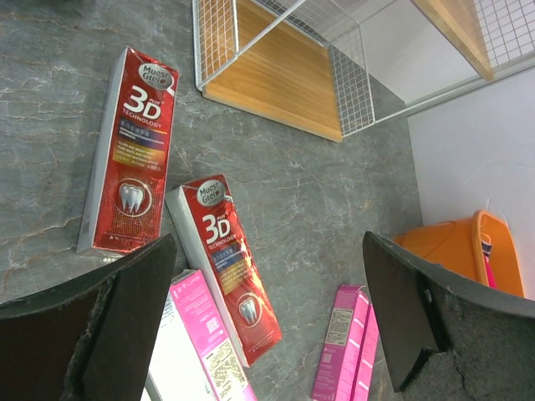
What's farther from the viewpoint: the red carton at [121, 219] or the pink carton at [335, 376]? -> pink carton
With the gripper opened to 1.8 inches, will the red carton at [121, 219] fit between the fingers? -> No
